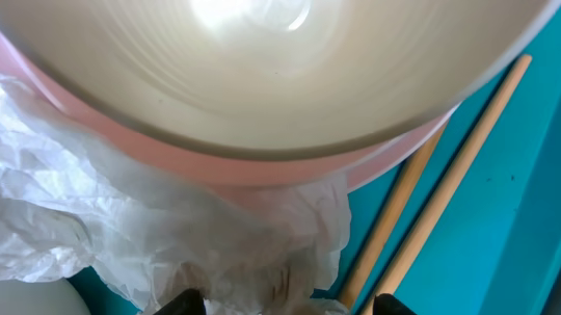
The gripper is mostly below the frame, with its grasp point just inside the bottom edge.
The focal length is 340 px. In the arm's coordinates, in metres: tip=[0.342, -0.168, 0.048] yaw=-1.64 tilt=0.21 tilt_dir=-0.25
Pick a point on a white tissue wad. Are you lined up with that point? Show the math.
White tissue wad: at (65, 208)
Spot straight below the gripper: (283, 241)
Error right in the picture ≈ -0.059 m
Error up in the picture ≈ 0.029 m
Picture right, in the arm's axes = (cos(yaw), sin(yaw)) = (cos(-1.64), sin(-1.64)) = (-0.069, -0.998)
Picture up, in the arm's axes = (-sin(yaw), cos(yaw)) = (0.998, -0.069)
Move = error right × picture right + error up × picture up = -0.059 × (-0.069, -0.998) + 0.029 × (0.998, -0.069) = (0.033, 0.057) m
Target = tip + move = (0.342, -0.168) + (0.033, 0.057) = (0.375, -0.111) m
Length of the move = √(0.033² + 0.057²) = 0.066 m
Lined up (within 0.02 m)? 0.066 ≥ 0.02, so no
